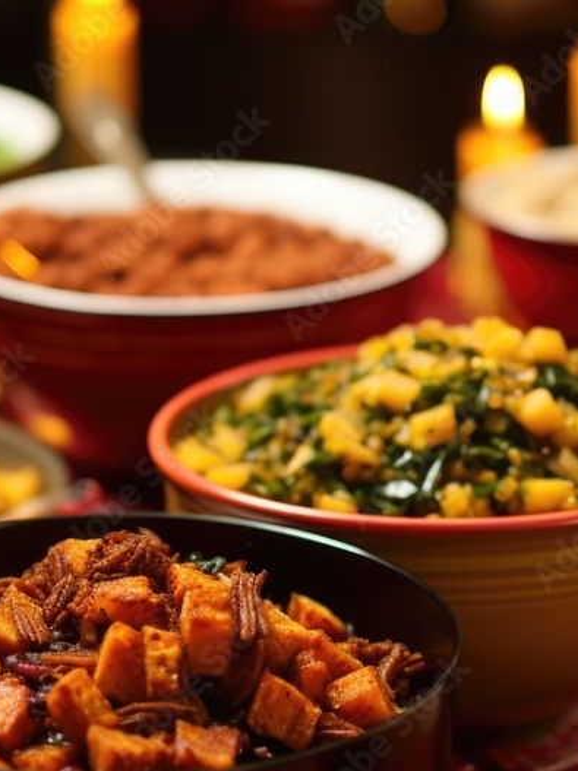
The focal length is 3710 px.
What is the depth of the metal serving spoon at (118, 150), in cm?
208.5
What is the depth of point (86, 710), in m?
1.520
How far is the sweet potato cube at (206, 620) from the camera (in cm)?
153.4
